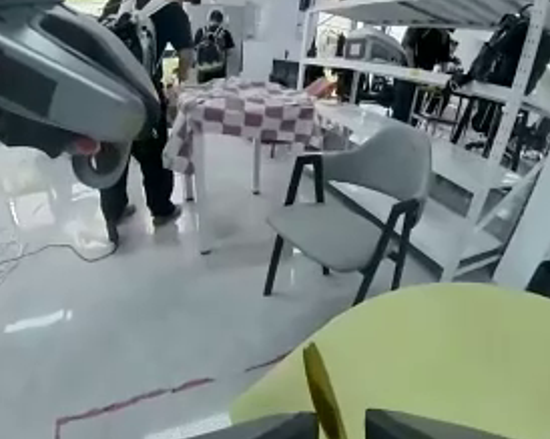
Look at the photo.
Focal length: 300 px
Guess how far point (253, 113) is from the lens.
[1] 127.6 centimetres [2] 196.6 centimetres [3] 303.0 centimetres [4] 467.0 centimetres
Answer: 1
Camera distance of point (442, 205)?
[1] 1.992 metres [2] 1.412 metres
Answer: 1
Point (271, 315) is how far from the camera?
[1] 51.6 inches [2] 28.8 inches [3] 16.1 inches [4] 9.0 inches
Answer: 1
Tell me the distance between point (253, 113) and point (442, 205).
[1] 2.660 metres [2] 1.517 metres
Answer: 2
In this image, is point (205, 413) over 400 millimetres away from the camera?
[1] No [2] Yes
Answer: 2
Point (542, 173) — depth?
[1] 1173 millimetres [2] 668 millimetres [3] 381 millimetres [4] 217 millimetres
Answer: 1
